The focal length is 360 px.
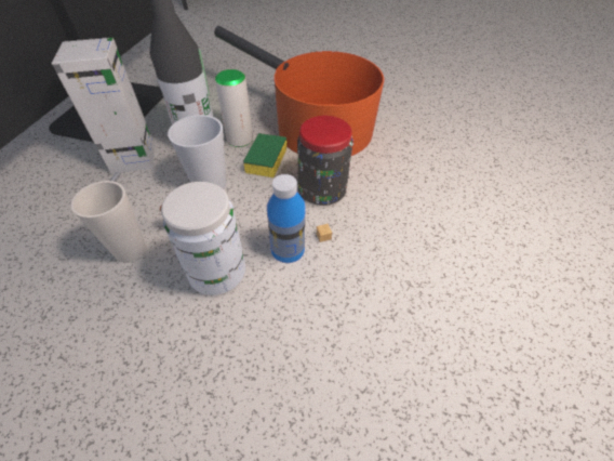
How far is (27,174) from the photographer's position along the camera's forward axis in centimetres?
65.8

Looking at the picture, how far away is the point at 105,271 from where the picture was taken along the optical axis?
0.524 meters

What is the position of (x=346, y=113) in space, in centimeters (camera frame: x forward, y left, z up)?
(61.6, -6.6, 19.7)

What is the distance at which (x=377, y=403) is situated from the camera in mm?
413

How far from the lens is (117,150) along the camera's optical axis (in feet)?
2.060

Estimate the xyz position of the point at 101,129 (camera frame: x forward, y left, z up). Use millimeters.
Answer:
(592, 341, 167)

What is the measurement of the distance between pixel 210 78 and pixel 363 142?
0.447 m

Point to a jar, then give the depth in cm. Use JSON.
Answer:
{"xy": [204, 236], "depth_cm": 40.5}

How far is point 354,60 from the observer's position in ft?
2.378

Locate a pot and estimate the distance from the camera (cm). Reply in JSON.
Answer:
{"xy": [320, 88], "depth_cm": 78.3}

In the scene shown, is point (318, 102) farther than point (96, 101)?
Yes

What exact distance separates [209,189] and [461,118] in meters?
0.599

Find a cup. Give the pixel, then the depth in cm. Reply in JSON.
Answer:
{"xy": [202, 156], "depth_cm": 55.0}

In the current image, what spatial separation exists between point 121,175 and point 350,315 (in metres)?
0.487

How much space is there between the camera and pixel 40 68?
2.010ft

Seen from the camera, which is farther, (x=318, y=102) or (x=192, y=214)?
(x=318, y=102)

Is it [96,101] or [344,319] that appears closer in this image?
[344,319]

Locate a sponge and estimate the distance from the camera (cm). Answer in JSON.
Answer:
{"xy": [265, 155], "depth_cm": 65.2}

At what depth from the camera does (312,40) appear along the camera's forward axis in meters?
1.027

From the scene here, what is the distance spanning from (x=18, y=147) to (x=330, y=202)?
0.635 meters

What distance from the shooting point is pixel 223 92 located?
62.5 centimetres
